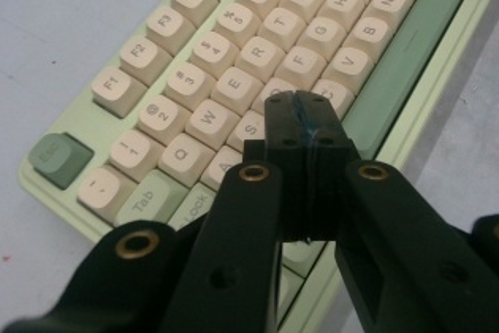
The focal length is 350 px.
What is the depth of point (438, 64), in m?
0.15
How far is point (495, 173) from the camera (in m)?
0.15
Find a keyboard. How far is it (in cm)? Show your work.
Location: (257, 56)
Opposite edges: (47, 130), (484, 9)
Span in pixels = √((484 - 47)² + (130 - 9)²) = 453 px
Physical span ≈ 20.8 cm
Depth = focal length · physical span / span in pixels = 350 · 20.8 / 453 = 16.1 cm
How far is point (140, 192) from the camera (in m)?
0.13
